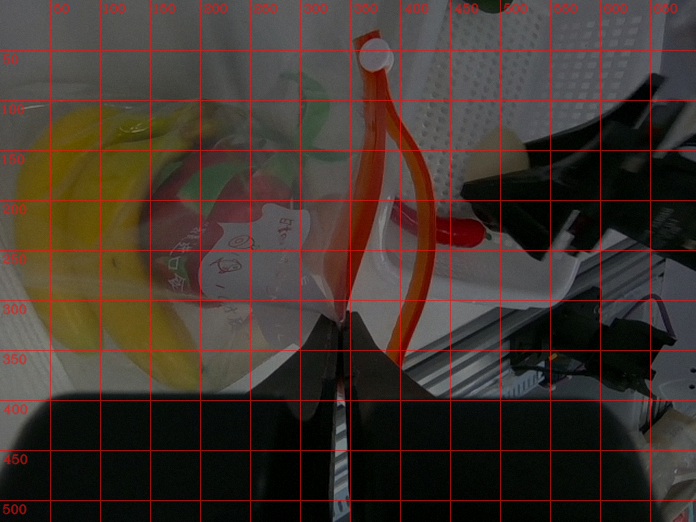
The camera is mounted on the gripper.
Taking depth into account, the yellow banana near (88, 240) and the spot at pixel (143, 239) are 3 cm apart.
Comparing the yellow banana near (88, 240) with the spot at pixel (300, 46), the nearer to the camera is the yellow banana near (88, 240).
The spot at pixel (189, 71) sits 30 cm from the camera.
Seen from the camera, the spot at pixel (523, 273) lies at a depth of 45 cm.
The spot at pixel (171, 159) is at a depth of 26 cm.
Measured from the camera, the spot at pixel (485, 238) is 49 cm away.
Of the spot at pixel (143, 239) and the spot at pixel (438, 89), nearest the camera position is the spot at pixel (143, 239).
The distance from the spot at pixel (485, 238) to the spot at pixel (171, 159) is 35 cm.
